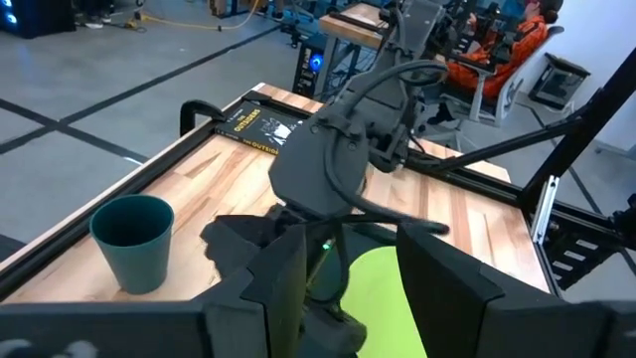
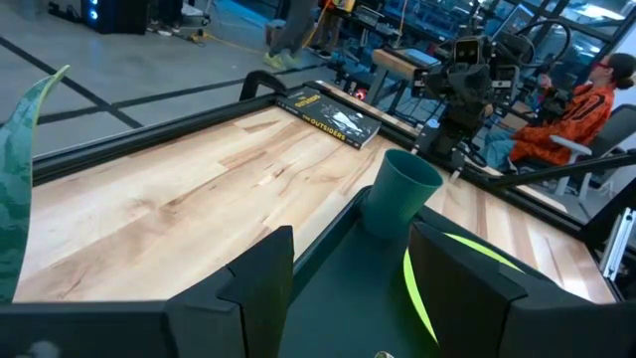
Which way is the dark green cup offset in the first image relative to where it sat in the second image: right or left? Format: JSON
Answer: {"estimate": "left"}
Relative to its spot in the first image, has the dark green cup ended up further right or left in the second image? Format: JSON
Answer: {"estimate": "right"}
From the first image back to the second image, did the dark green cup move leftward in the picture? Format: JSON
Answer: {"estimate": "no"}
